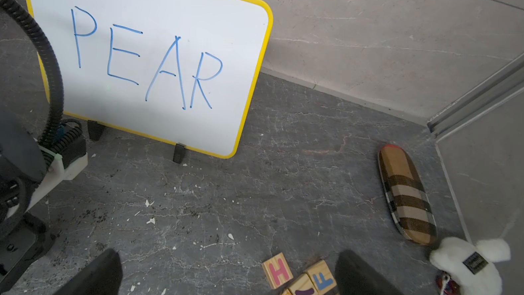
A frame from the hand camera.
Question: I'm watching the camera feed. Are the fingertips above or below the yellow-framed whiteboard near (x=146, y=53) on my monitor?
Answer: below

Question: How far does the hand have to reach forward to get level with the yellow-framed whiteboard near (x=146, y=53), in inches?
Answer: 9.4 in

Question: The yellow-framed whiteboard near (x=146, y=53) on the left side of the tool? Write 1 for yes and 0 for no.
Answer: 1

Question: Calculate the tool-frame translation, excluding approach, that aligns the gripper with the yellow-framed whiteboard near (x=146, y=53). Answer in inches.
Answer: 4.5 in to the left, 1.7 in up

